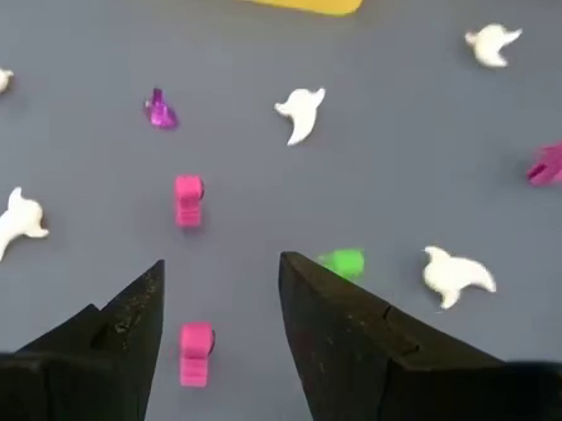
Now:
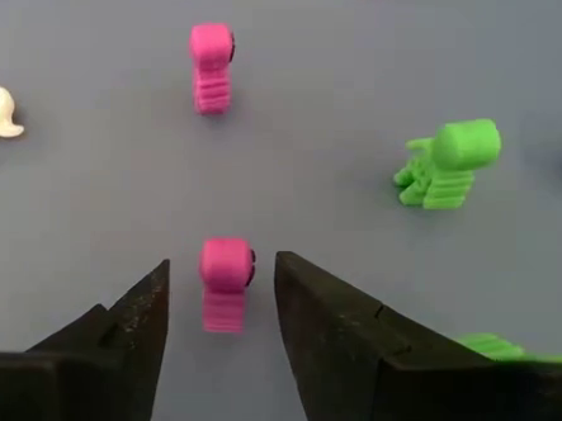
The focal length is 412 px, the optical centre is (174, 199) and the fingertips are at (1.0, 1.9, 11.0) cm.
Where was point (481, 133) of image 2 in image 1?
[352, 259]
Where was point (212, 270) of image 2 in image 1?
[186, 343]
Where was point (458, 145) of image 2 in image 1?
[339, 266]
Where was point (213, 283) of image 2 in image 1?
[187, 351]
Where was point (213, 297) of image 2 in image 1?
[186, 361]
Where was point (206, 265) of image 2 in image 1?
[182, 340]
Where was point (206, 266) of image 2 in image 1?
[182, 340]
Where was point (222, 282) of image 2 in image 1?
[193, 350]
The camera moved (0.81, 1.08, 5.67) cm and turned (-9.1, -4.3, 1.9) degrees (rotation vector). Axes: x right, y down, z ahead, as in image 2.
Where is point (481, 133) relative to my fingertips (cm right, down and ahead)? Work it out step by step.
Same point in image 1: (352, 259)
Lens distortion: small
Without the rotation = (352, 259) rotated by (9.1, 4.3, -1.9) degrees = (389, 188)
Shift in x = 389 - 481 = -92 px
Pixels from centre = 389 - 174 = 215 px
Depth = (focal length * move right - pixels from centre * move ahead) / shift = (412 * 0.81 - 215 * 5.67) / (-92) = (333.72 - 1219.05) / (-92) = -885.33 / (-92) = 9.6 cm
Right of the camera = (x - centre x) * depth / focal length = (481 - 174) * 9.6 / 412 = 7.2 cm
Down from the camera = (y - centre y) * depth / focal length = (133 - 199) * 9.6 / 412 = -1.5 cm
From the fingertips = (right, down, depth) - fingertips = (7.2, -1.5, 9.6) - (1.0, 1.9, 11.0) = (6.2, -3.4, -1.4) cm
Between the fingers? no
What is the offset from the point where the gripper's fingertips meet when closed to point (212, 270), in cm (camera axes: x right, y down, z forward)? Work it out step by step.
Same point in image 1: (186, 343)
Lens distortion: small
Without the rotation = (186, 343) rotated by (9.1, 4.3, -1.9) degrees = (220, 272)
Shift in x = 220 - 212 = 8 px, too small to triangulate
Estimated depth: about 9.2 cm
Right of the camera = (x - centre x) * depth / focal length = (212 - 174) * 9.2 / 412 = 0.8 cm
Down from the camera = (y - centre y) * depth / focal length = (270 - 199) * 9.2 / 412 = 1.6 cm
From the fingertips = (right, down, depth) - fingertips = (0.8, 1.6, 9.2) - (1.0, 1.9, 11.0) = (-0.2, -0.3, -1.8) cm
Between the fingers? yes
